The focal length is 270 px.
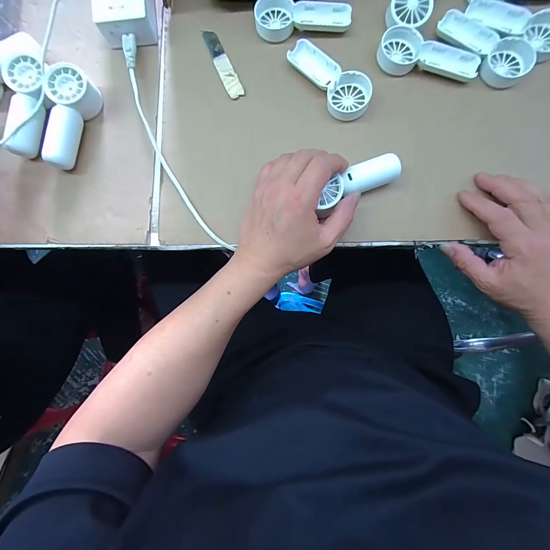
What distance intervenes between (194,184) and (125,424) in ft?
0.82

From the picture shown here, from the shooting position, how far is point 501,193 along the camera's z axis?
279 millimetres

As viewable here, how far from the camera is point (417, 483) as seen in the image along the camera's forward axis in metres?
0.17

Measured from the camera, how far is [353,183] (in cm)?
27.7

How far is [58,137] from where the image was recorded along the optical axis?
0.983ft

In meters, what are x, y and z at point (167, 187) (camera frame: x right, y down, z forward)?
(-0.127, -0.102, 0.314)

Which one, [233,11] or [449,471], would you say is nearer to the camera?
[449,471]

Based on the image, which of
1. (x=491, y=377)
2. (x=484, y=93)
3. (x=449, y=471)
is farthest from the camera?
(x=491, y=377)

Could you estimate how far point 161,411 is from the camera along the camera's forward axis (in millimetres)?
245

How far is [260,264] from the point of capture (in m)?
0.26

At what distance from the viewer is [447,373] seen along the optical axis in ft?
1.23

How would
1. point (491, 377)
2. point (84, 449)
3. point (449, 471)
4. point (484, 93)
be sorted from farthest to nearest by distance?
point (491, 377) > point (484, 93) > point (84, 449) > point (449, 471)

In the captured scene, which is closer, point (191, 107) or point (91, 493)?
point (91, 493)

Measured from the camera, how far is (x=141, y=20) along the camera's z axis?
11.97 inches

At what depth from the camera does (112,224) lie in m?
0.32

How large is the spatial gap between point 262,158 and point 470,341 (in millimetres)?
954

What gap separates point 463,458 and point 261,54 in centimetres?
43.9

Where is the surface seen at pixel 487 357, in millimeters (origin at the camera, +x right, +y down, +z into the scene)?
(757, 296, 952)

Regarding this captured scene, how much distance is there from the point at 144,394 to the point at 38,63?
39.0cm

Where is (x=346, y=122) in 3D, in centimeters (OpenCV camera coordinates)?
(8.3, -17.8, 31.2)

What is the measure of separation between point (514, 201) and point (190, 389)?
1.231 feet

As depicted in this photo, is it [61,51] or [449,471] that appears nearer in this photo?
[449,471]

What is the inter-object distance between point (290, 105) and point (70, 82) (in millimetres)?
253
